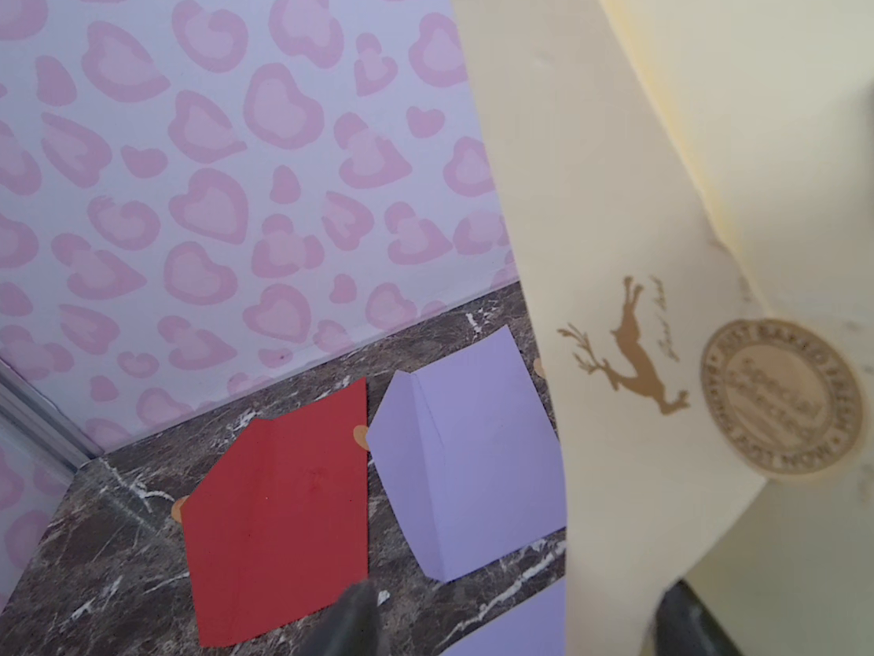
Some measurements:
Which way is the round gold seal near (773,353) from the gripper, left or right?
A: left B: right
B
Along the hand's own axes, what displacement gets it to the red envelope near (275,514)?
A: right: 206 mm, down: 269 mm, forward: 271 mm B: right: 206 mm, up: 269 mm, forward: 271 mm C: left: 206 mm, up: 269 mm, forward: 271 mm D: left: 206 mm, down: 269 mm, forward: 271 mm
D
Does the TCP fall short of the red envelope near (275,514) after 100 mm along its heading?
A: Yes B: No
A
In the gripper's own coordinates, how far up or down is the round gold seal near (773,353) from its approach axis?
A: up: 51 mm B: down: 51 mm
A
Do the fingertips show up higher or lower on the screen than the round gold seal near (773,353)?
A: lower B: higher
A
